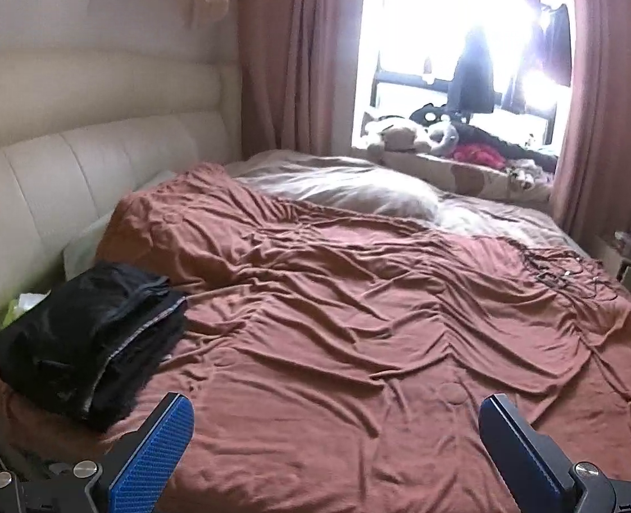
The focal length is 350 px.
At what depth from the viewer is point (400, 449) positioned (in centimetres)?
38.7

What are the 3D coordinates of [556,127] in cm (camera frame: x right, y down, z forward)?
(175.3, -101.6, 197.4)

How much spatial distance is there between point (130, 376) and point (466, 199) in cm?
163.1

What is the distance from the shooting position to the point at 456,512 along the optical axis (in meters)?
0.293

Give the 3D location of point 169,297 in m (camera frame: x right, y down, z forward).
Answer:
(-0.242, 0.064, 0.534)

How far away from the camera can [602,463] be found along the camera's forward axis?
0.313 metres

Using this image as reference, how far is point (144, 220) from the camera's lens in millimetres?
733

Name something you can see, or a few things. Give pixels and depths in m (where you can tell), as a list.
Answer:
- cream headboard (66, 169): 0.717 m
- grey pillow (347, 188): 1.269 m
- black pants (91, 334): 0.355 m
- rumpled brown blanket (358, 309): 0.704 m
- bright window (409, 21)

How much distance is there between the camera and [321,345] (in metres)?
0.589

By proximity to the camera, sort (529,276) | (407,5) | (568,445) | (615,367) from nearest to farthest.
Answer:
1. (568,445)
2. (615,367)
3. (529,276)
4. (407,5)

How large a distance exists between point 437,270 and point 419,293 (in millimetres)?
111

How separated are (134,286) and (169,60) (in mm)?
1133

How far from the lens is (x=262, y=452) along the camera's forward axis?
1.220ft

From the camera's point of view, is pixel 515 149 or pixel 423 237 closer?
pixel 423 237

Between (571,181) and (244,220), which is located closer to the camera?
(244,220)

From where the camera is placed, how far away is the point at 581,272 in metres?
0.921

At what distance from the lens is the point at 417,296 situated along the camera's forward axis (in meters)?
0.765

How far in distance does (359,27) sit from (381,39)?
0.583 m
